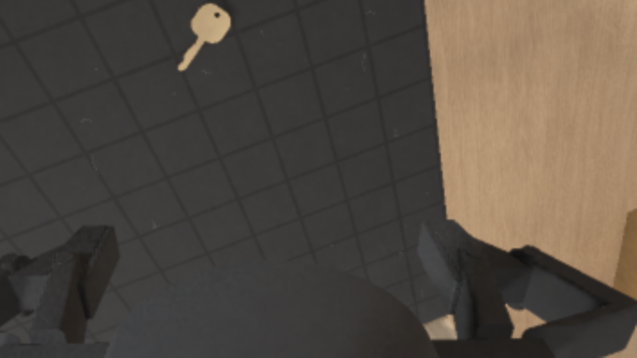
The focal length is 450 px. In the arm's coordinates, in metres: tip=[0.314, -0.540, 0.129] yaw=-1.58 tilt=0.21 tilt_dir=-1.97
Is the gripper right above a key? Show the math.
Key: pixel (206, 29)
Where the gripper would land: (205, 41)
Error right in the image ≈ 0.001 m
Error up in the image ≈ 0.009 m
Image right, in the arm's axes = (cos(yaw), sin(yaw)) = (cos(-1.58), sin(-1.58)) = (-0.009, -1.000)
Image up, in the arm's axes = (-sin(yaw), cos(yaw)) = (1.000, -0.009)
Move = error right · image right + error up · image up = 0.001 · (-0.009, -1.000) + 0.009 · (1.000, -0.009) = (0.009, -0.001) m
New position = tip + move = (0.314, -0.540) + (0.009, -0.001) = (0.323, -0.541) m
Distance to move = √(0.009² + (-0.001)²) = 0.009 m
Lined up (within 0.02 m)? 0.009 < 0.02, so yes
